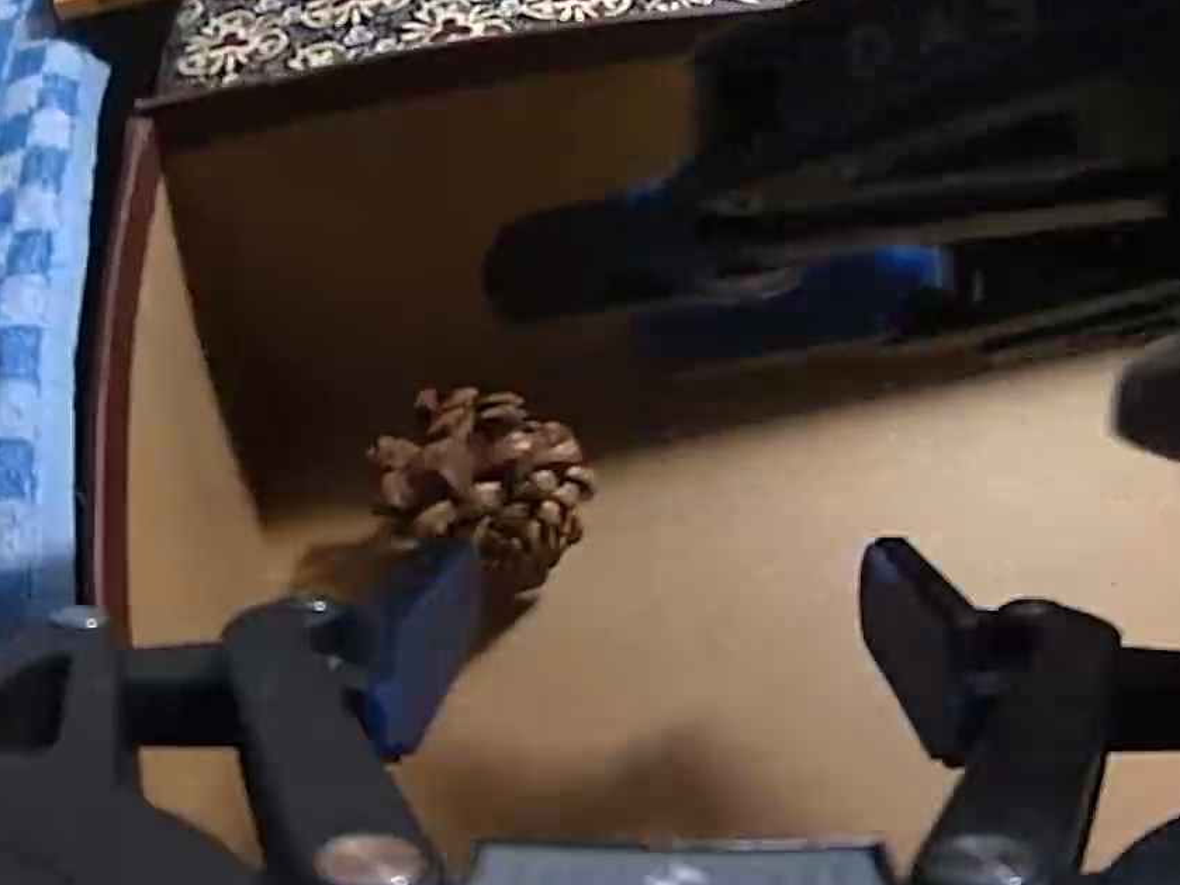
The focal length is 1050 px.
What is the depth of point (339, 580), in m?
0.230
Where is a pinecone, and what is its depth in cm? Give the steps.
Pixel: (505, 481)
Endpoints: (382, 439), (578, 508)
Size in pixels = √((578 − 382)² + (508 − 439)²) = 208 px
Actual size ≈ 4.4 cm
Depth = focal length × actual size ÷ size in pixels = 1050 × 4.4 ÷ 208 = 22.2 cm
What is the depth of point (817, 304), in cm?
17.2
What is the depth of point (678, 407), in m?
0.271
